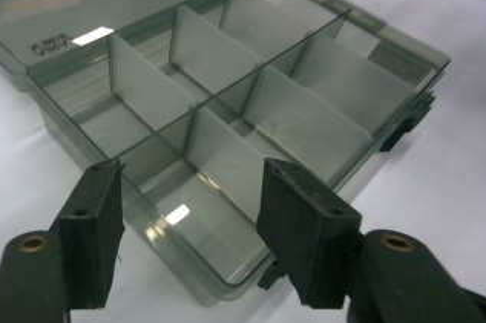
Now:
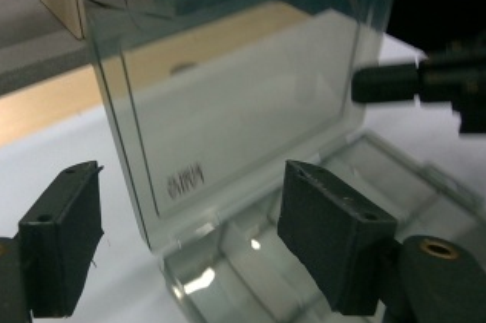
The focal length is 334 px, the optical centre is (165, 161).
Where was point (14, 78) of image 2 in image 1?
out of view
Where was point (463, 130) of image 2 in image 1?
moved
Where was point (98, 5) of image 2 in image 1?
out of view
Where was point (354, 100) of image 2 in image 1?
out of view
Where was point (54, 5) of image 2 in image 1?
out of view
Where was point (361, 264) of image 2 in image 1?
on the gripper
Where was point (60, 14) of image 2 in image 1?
out of view
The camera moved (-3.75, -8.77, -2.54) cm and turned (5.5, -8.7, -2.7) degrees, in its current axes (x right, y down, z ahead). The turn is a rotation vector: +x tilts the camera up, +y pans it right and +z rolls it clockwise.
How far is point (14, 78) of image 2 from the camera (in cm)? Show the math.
Same point in image 1: out of view, so can't triangulate
Estimated depth ~ 143.6 cm
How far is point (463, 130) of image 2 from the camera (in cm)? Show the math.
Same point in image 1: it moved, so can't triangulate
Estimated depth ~ 20.3 cm
